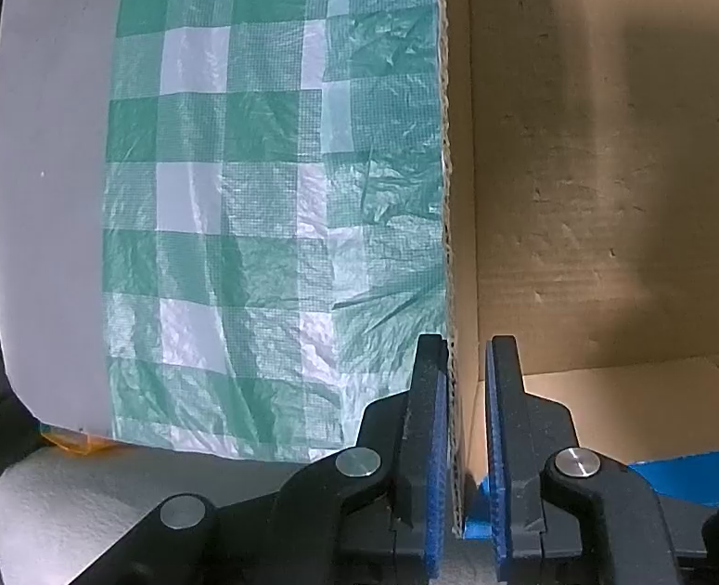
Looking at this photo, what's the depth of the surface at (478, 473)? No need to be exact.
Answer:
14 cm
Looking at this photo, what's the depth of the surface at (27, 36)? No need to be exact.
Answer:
25 cm
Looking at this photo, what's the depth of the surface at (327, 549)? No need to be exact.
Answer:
7 cm
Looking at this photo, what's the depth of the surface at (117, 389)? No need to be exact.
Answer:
26 cm
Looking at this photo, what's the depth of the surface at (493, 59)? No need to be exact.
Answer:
20 cm
